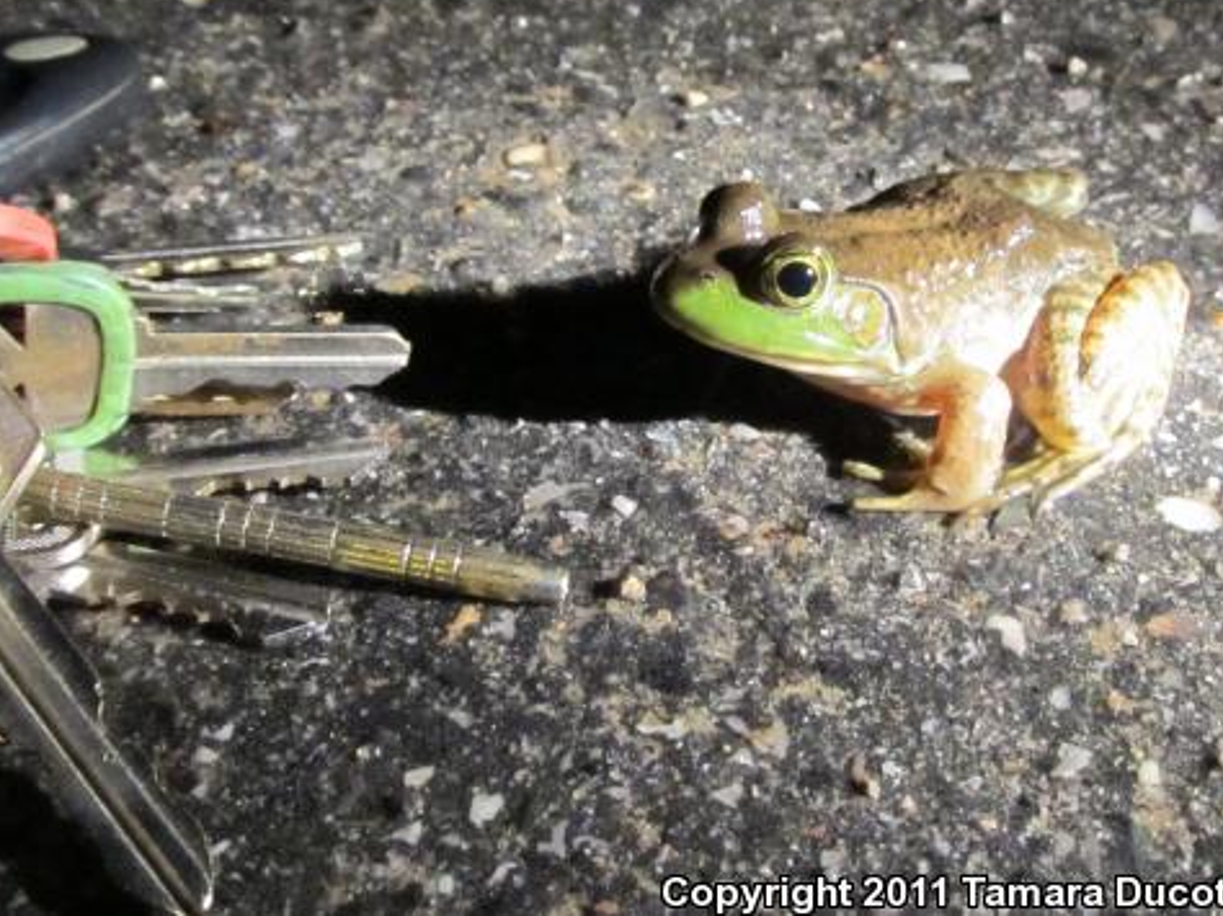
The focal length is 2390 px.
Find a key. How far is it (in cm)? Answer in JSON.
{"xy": [290, 540], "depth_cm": 21.0}
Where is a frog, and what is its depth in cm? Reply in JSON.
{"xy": [945, 323], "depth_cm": 22.3}
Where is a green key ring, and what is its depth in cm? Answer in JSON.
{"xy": [68, 295], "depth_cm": 21.6}
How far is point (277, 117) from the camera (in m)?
0.279
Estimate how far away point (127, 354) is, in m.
0.220
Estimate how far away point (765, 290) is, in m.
0.218
